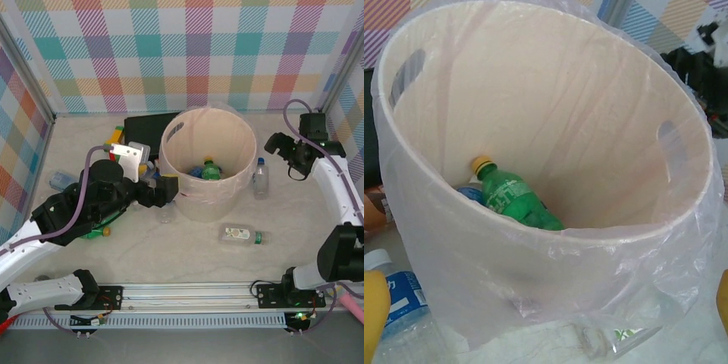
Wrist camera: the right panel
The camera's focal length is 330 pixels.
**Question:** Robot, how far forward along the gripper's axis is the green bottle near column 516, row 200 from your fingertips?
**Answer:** 28.0 cm.

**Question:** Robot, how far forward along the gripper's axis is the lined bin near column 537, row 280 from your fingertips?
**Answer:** 6.2 cm.

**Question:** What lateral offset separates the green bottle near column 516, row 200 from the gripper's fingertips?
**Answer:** 4.0 cm left.

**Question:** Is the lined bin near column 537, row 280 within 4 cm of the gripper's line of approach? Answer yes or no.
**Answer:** No.

